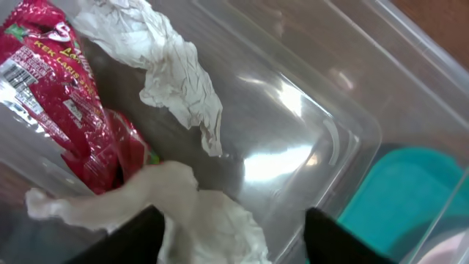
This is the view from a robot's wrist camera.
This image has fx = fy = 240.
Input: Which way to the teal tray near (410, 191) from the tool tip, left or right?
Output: right
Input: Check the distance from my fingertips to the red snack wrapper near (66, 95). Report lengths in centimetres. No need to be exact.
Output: 13
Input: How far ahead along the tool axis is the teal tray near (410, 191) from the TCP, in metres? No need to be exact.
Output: 0.09
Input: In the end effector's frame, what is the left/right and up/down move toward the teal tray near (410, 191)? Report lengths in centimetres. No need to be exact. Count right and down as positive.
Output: (15, 6)
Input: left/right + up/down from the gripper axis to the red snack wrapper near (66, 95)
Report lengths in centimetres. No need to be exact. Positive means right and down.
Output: (-11, -3)
